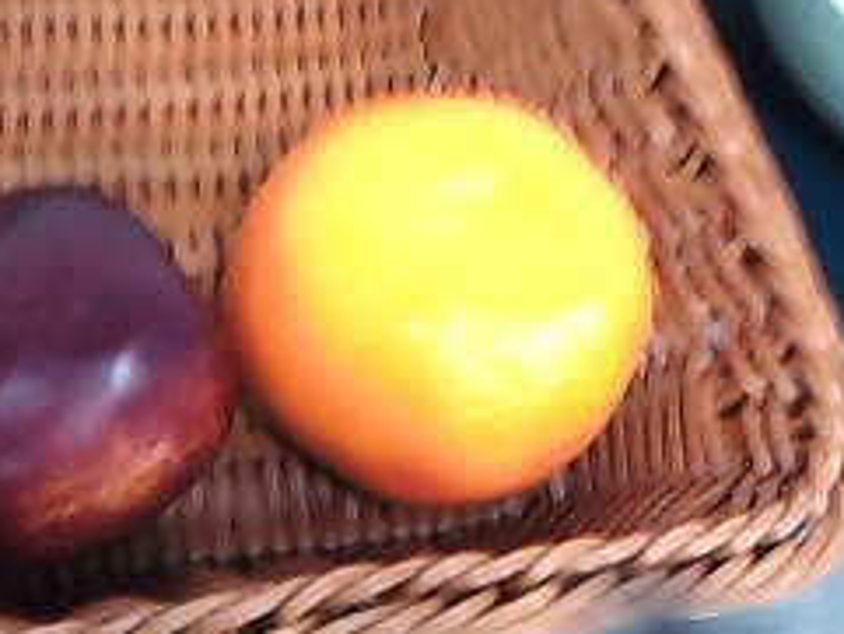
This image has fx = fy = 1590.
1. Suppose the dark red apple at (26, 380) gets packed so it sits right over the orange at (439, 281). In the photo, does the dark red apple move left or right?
Right
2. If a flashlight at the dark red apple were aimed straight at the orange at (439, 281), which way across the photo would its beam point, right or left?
Right
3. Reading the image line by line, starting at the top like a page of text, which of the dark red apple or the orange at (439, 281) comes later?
The dark red apple
